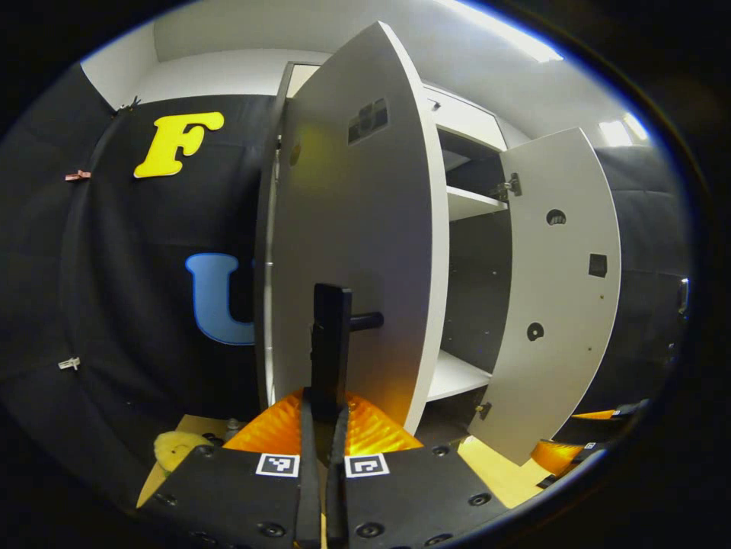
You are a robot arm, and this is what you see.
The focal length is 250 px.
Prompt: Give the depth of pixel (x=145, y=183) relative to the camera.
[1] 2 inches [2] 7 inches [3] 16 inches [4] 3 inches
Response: 3

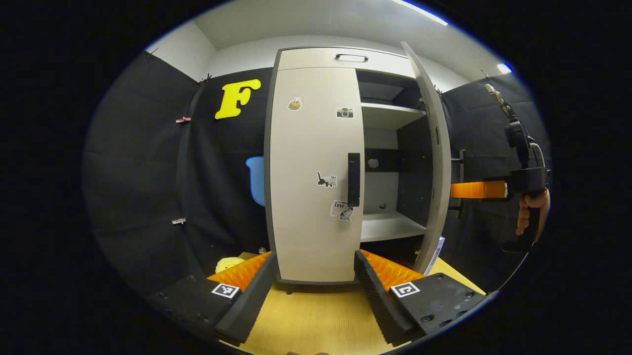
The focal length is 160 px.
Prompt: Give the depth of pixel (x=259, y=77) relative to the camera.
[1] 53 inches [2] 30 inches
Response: 2

